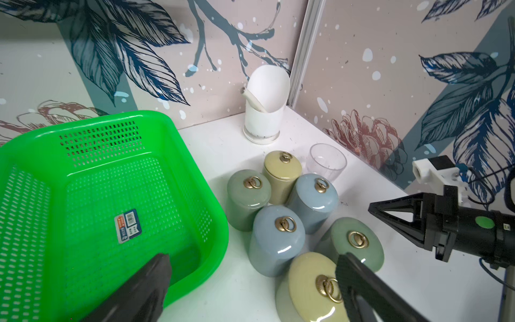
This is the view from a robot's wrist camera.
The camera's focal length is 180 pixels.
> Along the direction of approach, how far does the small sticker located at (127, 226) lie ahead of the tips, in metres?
0.17 m
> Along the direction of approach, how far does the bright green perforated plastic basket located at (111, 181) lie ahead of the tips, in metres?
0.26 m
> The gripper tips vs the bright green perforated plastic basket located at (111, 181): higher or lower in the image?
lower
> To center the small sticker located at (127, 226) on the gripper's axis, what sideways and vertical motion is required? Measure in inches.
left by 9 in, down by 6 in
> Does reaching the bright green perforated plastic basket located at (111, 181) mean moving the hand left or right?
left
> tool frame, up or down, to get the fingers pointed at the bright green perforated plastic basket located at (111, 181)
down
